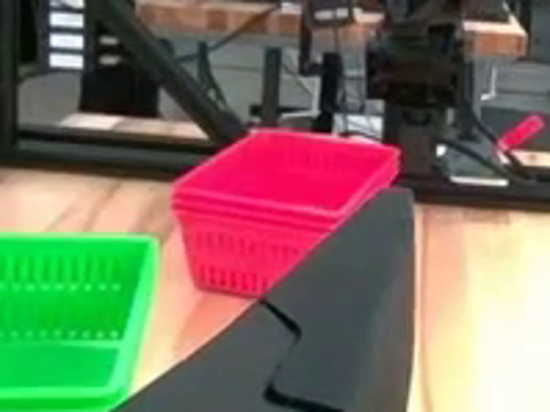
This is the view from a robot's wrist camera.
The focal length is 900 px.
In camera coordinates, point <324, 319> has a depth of 74 millimeters.
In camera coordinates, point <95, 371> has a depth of 489 millimeters.
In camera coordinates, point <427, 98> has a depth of 749 millimeters.
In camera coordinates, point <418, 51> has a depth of 719 millimeters.
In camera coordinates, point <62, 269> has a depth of 502 millimeters.
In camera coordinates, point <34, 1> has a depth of 784 millimeters.
